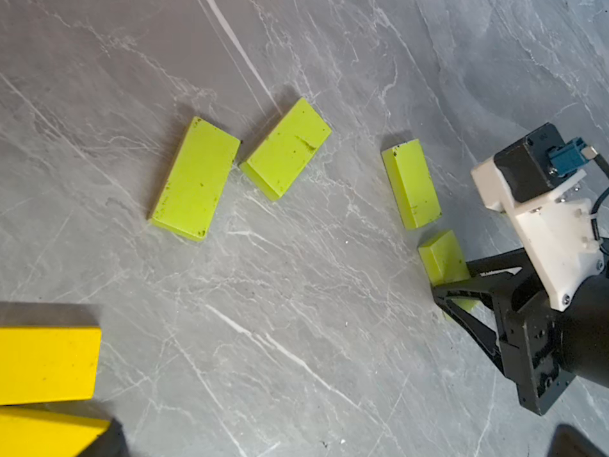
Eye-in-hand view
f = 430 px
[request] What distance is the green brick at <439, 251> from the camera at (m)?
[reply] Roughly 0.331 meters
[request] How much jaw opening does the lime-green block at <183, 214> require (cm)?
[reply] Roughly 2.9 centimeters
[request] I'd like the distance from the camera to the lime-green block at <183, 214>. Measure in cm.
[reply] Roughly 23.1 centimeters
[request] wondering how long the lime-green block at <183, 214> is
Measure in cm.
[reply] Roughly 6.0 centimeters
